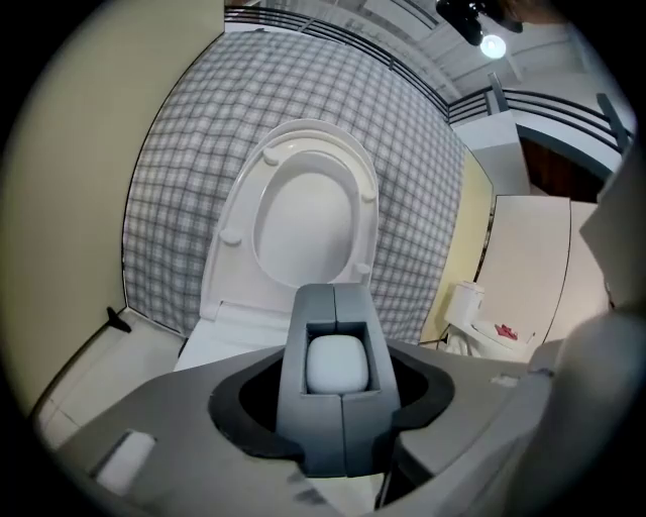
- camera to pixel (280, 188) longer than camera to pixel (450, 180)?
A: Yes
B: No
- B
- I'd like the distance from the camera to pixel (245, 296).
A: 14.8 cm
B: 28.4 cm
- B
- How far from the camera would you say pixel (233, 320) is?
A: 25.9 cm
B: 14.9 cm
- A
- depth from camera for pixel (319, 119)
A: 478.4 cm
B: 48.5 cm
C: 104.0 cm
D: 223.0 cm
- B
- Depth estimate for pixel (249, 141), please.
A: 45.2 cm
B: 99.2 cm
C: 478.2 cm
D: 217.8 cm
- A
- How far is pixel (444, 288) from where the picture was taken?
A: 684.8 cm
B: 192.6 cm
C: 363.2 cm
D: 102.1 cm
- D
